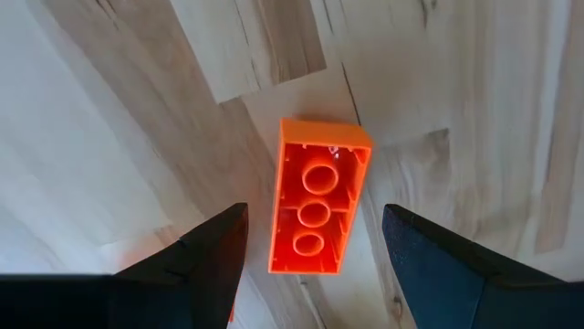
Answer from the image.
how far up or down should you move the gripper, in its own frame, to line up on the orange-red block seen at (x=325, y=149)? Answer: 2.5 centimeters up.
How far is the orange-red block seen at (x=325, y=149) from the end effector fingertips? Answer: Approximately 2.6 centimeters.
